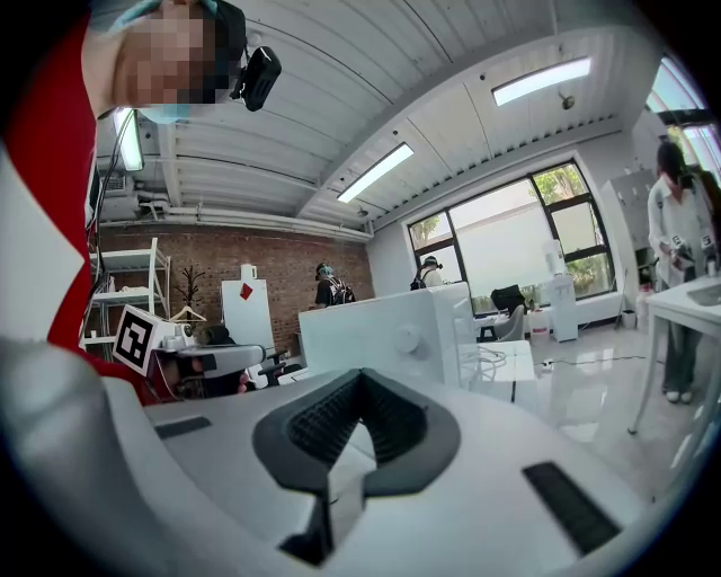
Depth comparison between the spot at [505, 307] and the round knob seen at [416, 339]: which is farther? spot at [505, 307]
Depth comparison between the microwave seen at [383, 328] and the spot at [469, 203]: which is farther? spot at [469, 203]
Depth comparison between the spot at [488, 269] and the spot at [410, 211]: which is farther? spot at [410, 211]
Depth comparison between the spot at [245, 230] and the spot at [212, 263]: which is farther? spot at [245, 230]
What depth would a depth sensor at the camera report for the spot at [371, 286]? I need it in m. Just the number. 3.89
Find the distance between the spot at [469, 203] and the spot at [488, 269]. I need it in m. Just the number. 1.24
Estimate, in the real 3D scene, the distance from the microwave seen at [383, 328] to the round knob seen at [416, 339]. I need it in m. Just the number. 0.07
